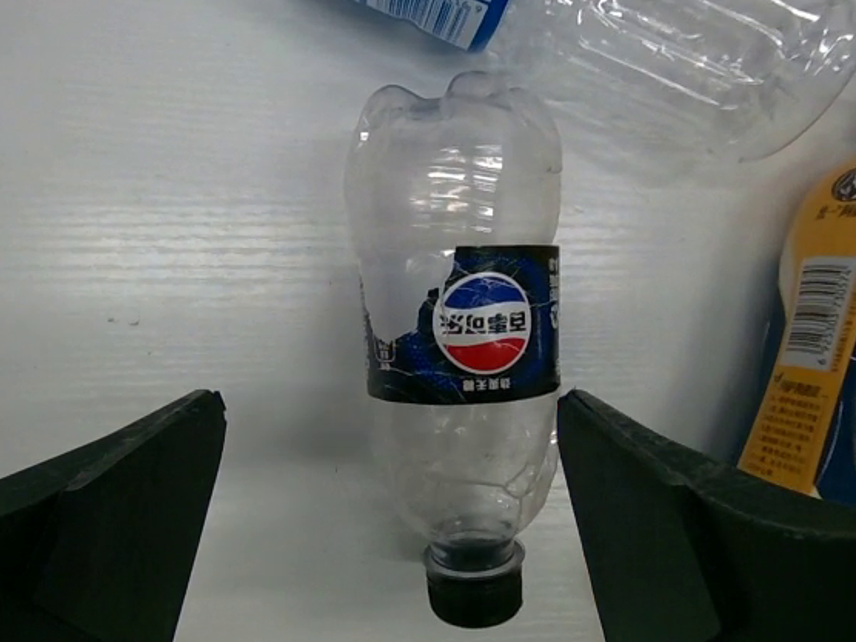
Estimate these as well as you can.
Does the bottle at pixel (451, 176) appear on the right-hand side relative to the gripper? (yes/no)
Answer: Yes
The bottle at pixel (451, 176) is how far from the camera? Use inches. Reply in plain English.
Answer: Depth: 6.0 in.
